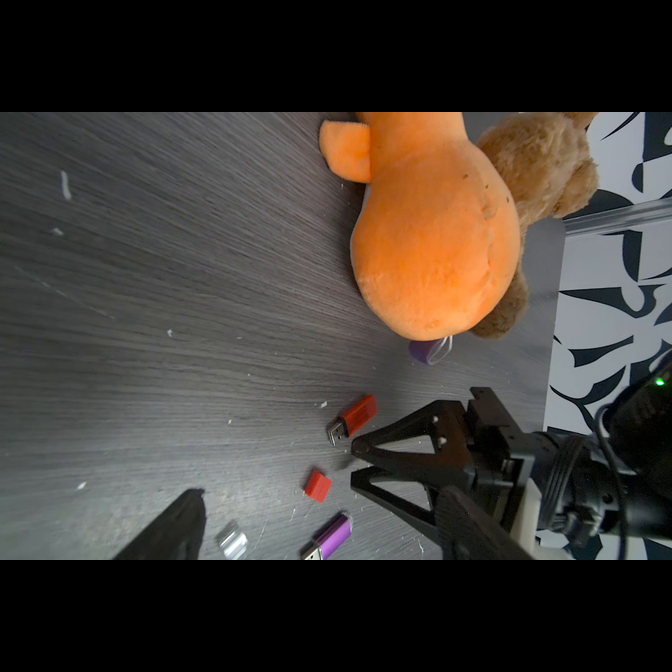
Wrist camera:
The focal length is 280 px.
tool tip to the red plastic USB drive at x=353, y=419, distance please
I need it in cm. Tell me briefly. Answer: Estimated at 12.5 cm.
